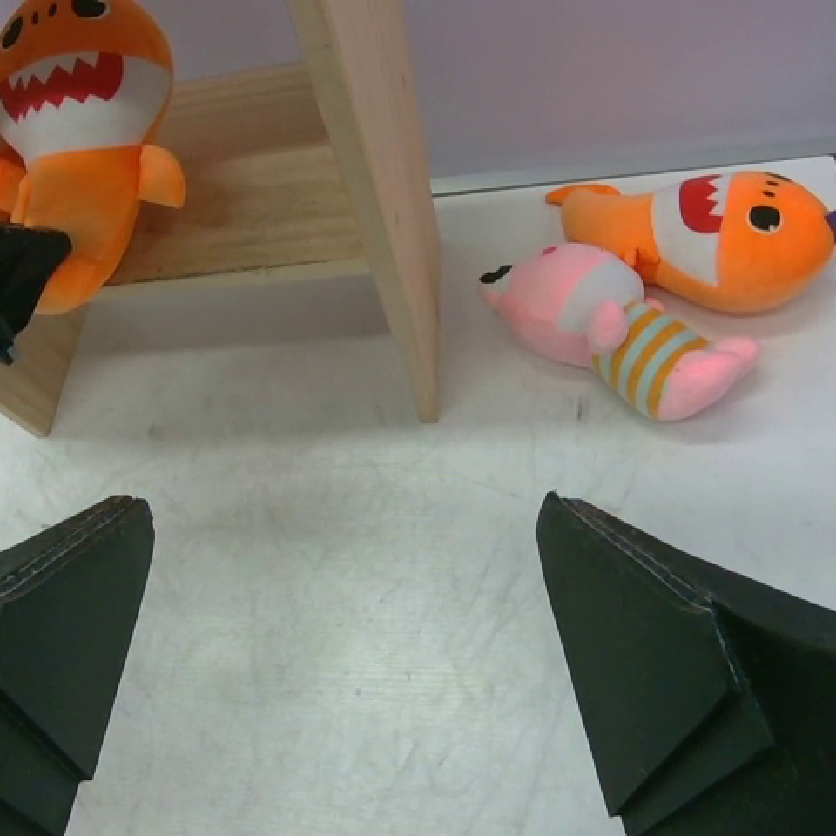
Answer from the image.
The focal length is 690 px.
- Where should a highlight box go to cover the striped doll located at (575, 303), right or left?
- right
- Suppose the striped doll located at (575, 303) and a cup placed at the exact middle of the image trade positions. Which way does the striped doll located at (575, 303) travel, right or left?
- left
